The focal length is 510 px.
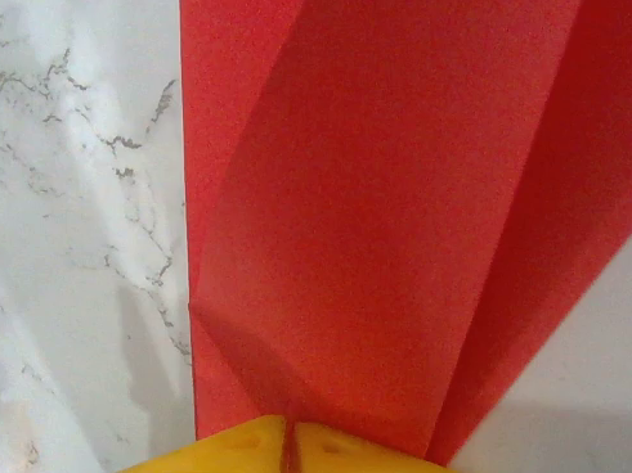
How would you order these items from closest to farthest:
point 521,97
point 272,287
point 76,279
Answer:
point 521,97, point 272,287, point 76,279

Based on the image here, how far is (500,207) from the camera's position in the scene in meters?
0.063

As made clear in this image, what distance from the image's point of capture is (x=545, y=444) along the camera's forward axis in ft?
0.214

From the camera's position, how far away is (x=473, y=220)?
6.5 cm

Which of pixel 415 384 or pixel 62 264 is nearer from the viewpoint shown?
pixel 415 384

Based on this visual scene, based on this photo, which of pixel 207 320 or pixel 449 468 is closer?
pixel 449 468

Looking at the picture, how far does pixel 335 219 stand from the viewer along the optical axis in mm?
78

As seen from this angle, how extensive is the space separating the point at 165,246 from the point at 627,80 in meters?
0.085

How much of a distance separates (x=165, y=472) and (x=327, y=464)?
0.023 m

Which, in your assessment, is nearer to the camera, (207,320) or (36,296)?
(207,320)

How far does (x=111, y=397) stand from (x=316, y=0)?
114 millimetres

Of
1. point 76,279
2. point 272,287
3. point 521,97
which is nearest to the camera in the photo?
point 521,97

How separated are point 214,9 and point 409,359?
0.213 ft

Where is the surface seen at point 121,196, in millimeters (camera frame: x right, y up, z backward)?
(-44, 9, -113)

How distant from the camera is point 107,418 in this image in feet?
0.452

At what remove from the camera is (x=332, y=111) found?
0.075 m

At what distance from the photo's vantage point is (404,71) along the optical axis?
67 mm

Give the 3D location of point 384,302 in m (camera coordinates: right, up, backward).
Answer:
(0.010, -0.010, -0.075)

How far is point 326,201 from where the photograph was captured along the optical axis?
78 millimetres

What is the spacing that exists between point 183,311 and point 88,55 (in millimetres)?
62

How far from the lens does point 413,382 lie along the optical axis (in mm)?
75

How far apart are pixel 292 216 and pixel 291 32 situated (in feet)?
0.092

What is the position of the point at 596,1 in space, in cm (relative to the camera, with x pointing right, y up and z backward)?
(2.9, 2.4, -5.3)
